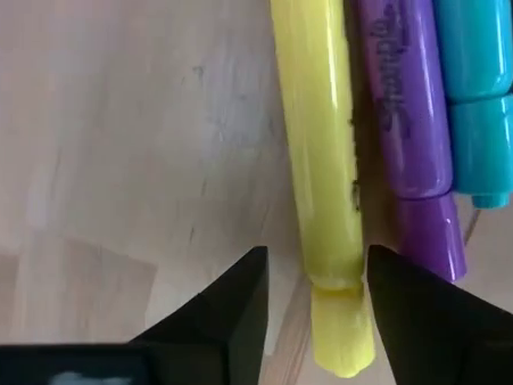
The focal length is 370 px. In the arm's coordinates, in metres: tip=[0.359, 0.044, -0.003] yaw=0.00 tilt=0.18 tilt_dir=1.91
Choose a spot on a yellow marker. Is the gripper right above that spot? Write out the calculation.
Yellow marker: at (321, 171)
Where the gripper would land: (325, 265)
Offset right in the picture ≈ -0.002 m
Offset up in the picture ≈ 0.029 m
Picture right, in the arm's axes = (cos(yaw), sin(yaw)) = (cos(0.00), sin(0.00)) = (1.000, 0.000)
Picture up, in the arm's axes = (-sin(yaw), cos(yaw)) = (0.000, 1.000)
Move = offset right × picture right + offset up × picture up = -0.002 × (1.000, 0.000) + 0.029 × (0.000, 1.000) = (-0.002, 0.029) m
Target = tip + move = (0.359, 0.044) + (-0.002, 0.029) = (0.357, 0.073) m
Distance to move = √((-0.002)² + 0.029²) = 0.029 m
Lined up (within 0.02 m)? 0.029 ≥ 0.02, so no
